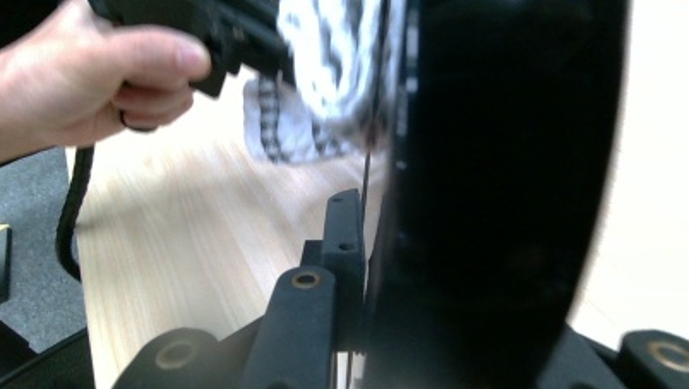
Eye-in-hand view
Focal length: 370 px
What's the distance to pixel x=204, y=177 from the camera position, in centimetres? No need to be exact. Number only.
31
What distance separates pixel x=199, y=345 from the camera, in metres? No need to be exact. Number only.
0.06
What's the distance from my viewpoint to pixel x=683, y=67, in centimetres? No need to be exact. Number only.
31
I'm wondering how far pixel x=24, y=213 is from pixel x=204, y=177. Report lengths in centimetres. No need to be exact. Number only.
139
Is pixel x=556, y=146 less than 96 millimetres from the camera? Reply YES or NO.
YES
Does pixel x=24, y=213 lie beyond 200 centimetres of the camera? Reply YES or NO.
NO
